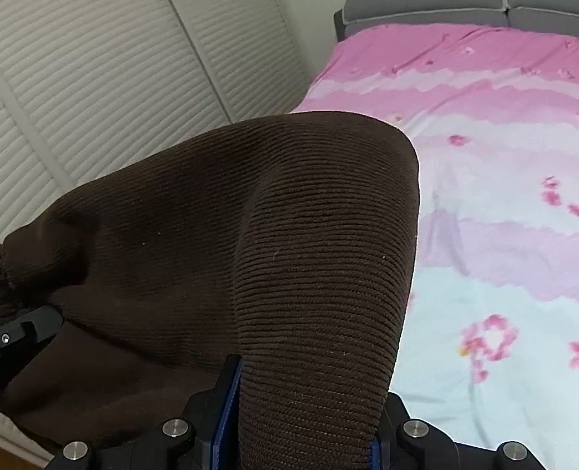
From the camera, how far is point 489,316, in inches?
It's 16.9 inches away.
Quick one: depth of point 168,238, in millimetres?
It's roughly 157 millimetres from the lens.
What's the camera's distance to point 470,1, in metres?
1.248 metres from the camera.
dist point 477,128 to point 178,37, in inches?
Close to 54.1 inches.
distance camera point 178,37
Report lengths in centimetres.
139.9 centimetres from the camera.
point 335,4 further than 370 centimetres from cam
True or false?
false
